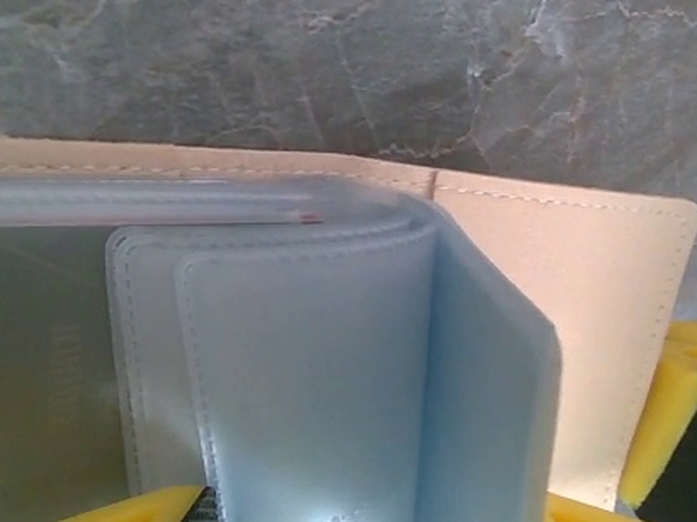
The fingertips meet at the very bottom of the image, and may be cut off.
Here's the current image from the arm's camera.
**Move the end effector until it points at the grey card — how far in each direction, sideways and vertical? Measure in mm. Spell it out.**
Forty-two millimetres left, twenty-seven millimetres up.

